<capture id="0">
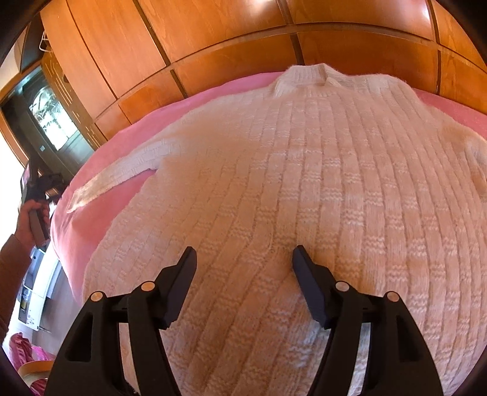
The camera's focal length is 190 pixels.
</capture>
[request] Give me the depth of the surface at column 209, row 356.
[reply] around 8.9 centimeters
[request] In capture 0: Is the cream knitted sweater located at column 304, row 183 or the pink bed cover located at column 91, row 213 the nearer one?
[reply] the cream knitted sweater
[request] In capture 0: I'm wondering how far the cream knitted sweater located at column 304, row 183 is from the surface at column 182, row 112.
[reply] around 38.3 centimeters
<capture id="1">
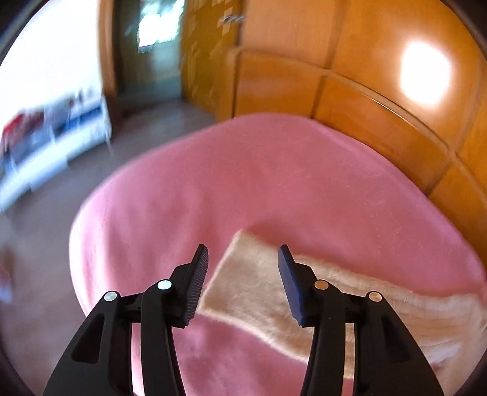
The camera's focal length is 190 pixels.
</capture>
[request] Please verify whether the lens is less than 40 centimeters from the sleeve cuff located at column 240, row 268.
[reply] yes
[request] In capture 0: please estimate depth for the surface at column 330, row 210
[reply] around 12.9 centimeters
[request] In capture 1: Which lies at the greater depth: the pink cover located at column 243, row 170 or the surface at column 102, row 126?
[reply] the surface at column 102, row 126
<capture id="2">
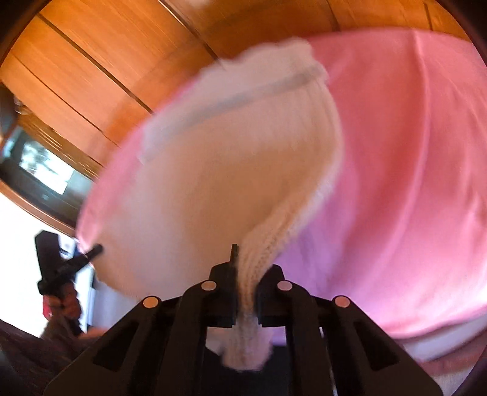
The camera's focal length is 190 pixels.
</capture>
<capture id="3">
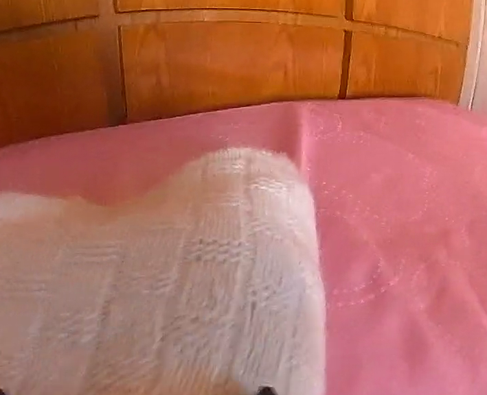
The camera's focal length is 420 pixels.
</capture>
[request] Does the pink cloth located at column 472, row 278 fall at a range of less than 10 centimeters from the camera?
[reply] no
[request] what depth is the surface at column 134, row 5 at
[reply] around 50.2 centimeters
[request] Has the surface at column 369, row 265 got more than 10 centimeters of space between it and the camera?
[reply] yes
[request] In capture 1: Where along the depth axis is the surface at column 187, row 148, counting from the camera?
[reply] around 29.4 centimeters
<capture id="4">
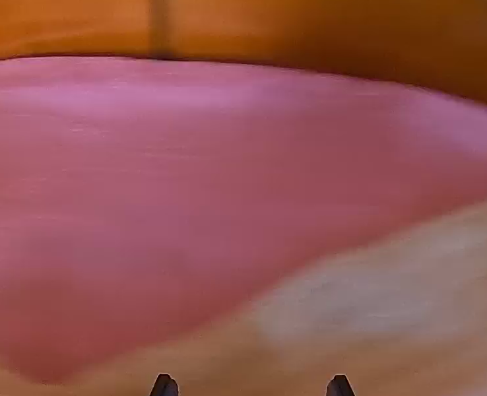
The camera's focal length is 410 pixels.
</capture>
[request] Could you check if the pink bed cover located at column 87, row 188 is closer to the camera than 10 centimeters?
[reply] no
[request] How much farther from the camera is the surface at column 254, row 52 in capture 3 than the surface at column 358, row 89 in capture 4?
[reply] 29.7 centimeters
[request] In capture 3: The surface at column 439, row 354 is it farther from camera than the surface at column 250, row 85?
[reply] no
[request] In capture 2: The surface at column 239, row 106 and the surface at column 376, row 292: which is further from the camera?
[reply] the surface at column 239, row 106
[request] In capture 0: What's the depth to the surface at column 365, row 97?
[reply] around 19.2 centimeters
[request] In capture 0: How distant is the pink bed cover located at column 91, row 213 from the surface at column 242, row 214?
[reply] around 29.8 centimeters
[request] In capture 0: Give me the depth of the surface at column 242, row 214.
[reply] around 15.3 centimeters
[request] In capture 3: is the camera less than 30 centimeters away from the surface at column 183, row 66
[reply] no
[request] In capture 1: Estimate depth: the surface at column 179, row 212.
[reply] around 21.5 centimeters
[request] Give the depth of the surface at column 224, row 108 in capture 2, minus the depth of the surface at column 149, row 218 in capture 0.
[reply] 7.0 centimeters
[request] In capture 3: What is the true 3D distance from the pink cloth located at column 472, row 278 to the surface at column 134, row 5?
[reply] around 47.6 centimeters
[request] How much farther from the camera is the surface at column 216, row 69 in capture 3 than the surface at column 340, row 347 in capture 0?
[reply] 54.6 centimeters
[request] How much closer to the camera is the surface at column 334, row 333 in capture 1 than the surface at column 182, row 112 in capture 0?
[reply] 35.8 centimeters
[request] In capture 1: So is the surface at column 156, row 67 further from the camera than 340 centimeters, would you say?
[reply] no
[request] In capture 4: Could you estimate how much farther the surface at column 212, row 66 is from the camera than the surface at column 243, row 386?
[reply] around 18.5 centimeters
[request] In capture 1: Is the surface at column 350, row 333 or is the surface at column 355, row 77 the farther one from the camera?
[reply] the surface at column 355, row 77
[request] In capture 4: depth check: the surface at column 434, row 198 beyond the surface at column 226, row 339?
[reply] yes
